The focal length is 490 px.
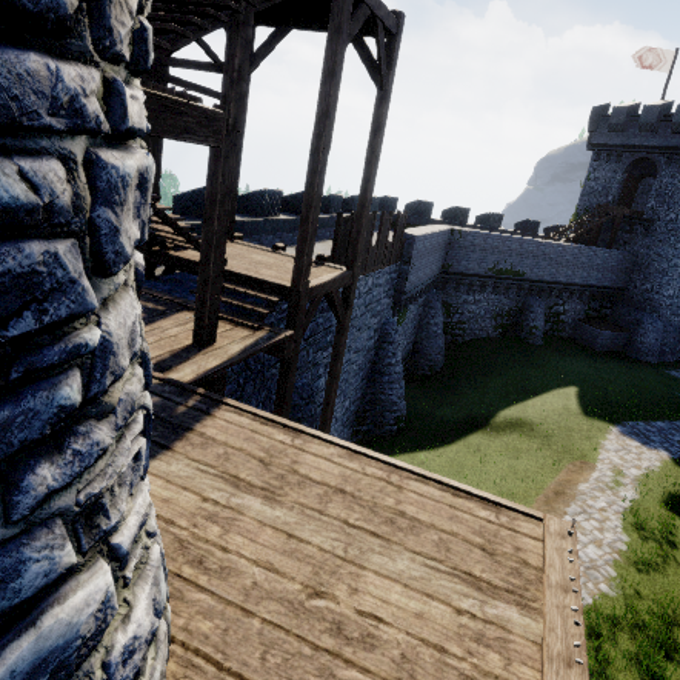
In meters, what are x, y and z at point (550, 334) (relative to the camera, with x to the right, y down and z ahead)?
(15.17, -0.46, 34.73)

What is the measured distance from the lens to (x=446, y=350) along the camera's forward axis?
3132cm

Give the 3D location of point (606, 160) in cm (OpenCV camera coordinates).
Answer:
(2076, -1396, 3645)

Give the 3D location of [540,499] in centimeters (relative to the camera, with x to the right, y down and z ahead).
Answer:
(685, 535, 1671)

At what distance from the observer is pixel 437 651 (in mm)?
3561

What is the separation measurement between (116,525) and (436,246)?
24.2 metres

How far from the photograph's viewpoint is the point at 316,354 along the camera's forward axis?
1505cm

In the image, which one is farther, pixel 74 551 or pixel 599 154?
pixel 599 154

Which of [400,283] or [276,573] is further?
[400,283]

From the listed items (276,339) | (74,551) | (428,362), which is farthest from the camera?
(428,362)

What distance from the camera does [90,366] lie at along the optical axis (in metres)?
2.09

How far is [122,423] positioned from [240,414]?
3776mm

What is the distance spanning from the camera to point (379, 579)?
4.09 metres

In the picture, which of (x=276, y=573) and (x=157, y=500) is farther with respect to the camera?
(x=157, y=500)

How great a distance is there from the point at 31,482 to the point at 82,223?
981mm

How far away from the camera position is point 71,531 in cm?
222

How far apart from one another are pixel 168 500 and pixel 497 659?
9.67ft

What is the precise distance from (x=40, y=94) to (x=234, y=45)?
617 cm

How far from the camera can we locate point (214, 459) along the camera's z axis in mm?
5252

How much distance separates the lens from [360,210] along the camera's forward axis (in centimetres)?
1199

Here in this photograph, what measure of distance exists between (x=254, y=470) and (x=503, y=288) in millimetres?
29205

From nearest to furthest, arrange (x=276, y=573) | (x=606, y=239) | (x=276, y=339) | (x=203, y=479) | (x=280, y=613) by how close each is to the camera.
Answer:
(x=280, y=613), (x=276, y=573), (x=203, y=479), (x=276, y=339), (x=606, y=239)

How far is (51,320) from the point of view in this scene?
5.86ft
